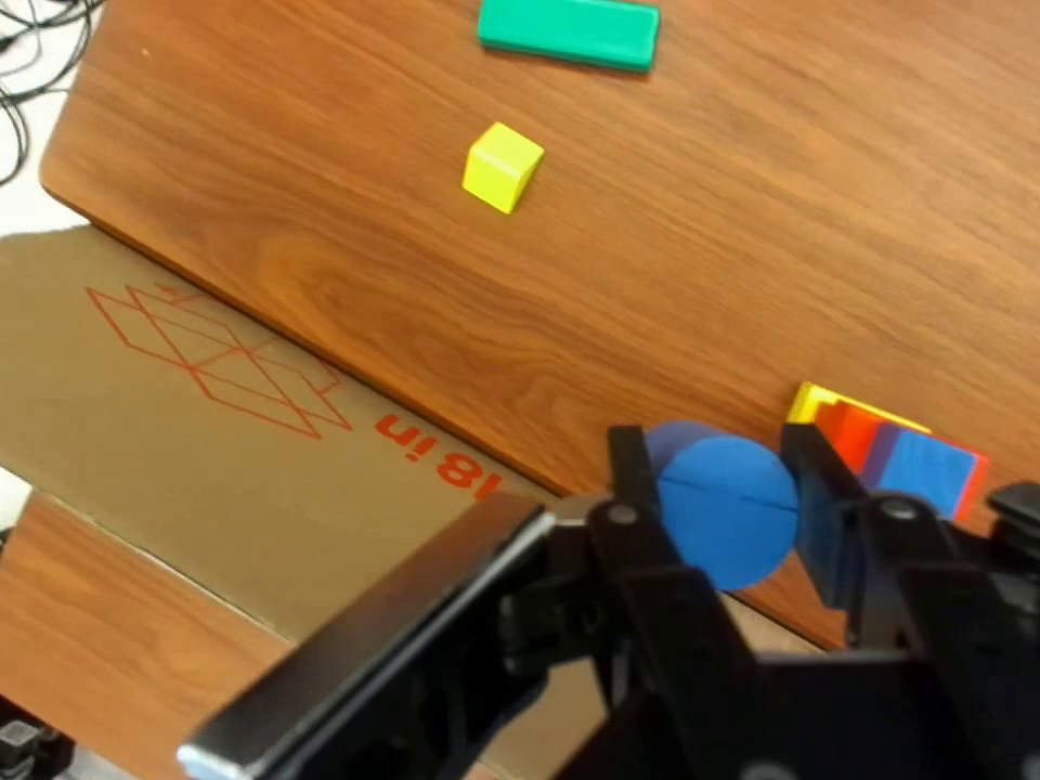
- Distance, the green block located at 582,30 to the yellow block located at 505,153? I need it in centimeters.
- Looks like 7.2 cm.
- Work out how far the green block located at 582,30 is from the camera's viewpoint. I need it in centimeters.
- About 39.9 cm from the camera.
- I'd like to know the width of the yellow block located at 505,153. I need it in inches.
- roughly 1.3 in
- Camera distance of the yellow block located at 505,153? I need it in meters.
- Roughly 0.408 m.
